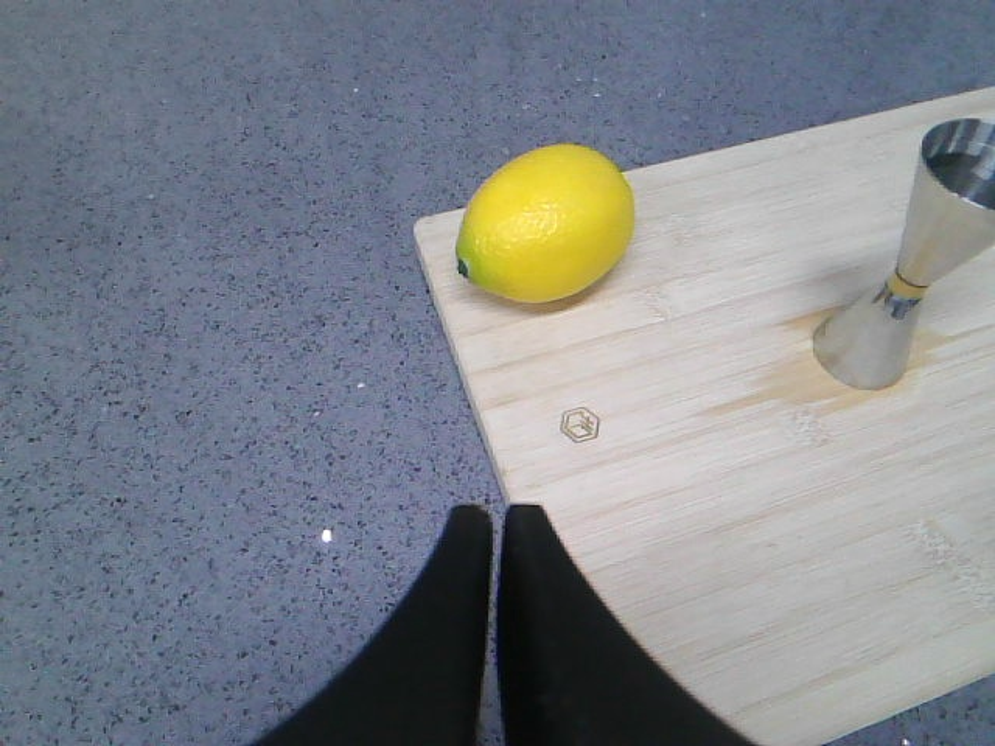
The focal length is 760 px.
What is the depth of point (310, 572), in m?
0.307
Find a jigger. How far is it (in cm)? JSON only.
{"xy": [862, 342], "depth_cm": 33.2}
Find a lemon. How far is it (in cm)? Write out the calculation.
Pixel: (548, 224)
Opposite edges: (522, 301), (574, 145)
Size in the image = √((574 - 522)² + (301 - 145)²) = 164 px
True size ≈ 7.2 cm
Depth = focal length × true size / size in the image = 760 × 7.2 / 164 = 33.4 cm
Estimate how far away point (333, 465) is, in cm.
33.3
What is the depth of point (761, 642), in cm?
27.9
